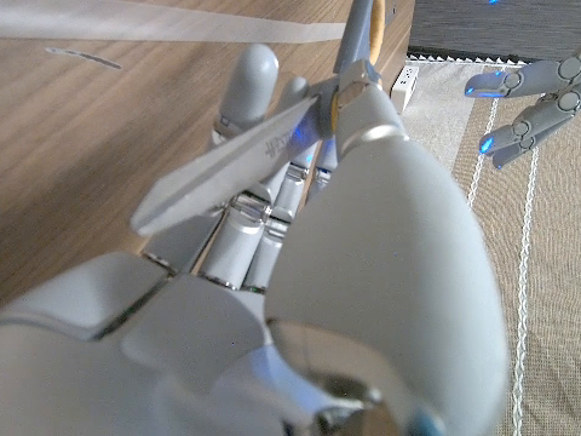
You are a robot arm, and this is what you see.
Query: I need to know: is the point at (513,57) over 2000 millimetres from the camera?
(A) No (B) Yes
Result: A
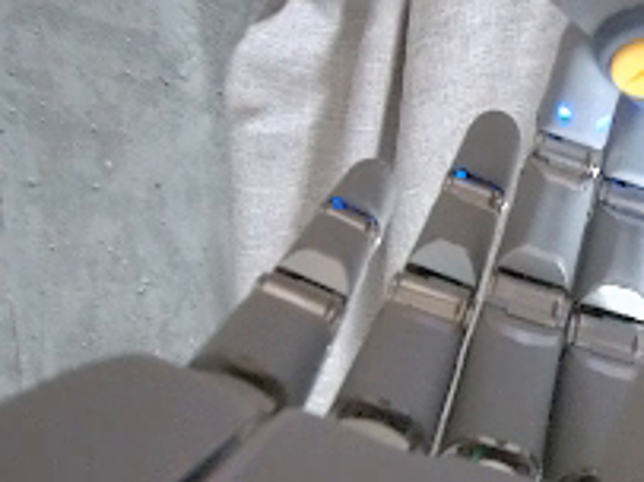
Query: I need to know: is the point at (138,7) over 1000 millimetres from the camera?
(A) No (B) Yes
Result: A
